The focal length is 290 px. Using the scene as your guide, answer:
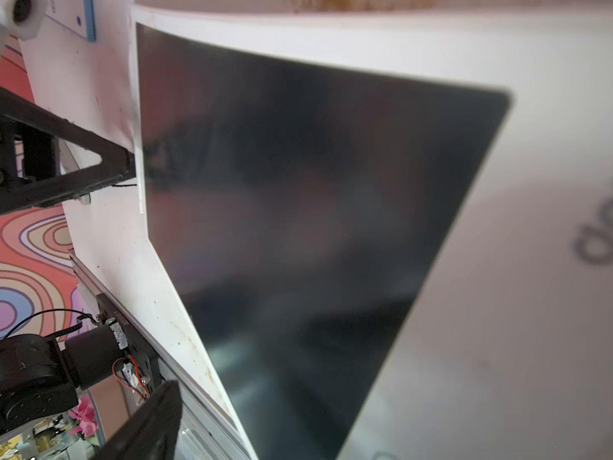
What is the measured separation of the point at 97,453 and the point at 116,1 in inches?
9.93

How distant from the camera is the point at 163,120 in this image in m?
0.178

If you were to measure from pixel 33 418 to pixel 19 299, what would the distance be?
34.9cm

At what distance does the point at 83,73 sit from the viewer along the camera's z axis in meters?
0.273

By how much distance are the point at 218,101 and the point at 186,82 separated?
0.037m

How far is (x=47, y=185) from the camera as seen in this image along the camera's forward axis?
0.530 feet

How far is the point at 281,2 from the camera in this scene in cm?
10.1

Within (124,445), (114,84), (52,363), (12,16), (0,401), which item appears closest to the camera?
(124,445)

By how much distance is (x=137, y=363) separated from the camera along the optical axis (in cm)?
33.8

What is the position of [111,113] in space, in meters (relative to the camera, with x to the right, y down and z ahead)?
(-0.174, -0.097, 0.244)

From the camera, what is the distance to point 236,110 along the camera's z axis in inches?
4.56

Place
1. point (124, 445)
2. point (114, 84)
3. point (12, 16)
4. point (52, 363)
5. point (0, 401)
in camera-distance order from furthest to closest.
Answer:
point (52, 363) → point (0, 401) → point (114, 84) → point (12, 16) → point (124, 445)

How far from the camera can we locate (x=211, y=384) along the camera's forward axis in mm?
235

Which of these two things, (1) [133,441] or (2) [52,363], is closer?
(1) [133,441]

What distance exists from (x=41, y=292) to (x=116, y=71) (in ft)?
1.772

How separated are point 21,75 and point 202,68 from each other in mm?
580

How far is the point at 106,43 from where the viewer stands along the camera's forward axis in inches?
8.68

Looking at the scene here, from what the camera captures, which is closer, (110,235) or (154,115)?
(154,115)

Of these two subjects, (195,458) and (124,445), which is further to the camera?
(195,458)

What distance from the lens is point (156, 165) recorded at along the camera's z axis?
0.654ft

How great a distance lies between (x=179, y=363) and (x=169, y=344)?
2.1 centimetres

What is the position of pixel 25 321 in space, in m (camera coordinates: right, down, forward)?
(-0.544, 0.165, 0.514)

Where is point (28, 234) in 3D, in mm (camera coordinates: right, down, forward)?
(-524, 9, 502)
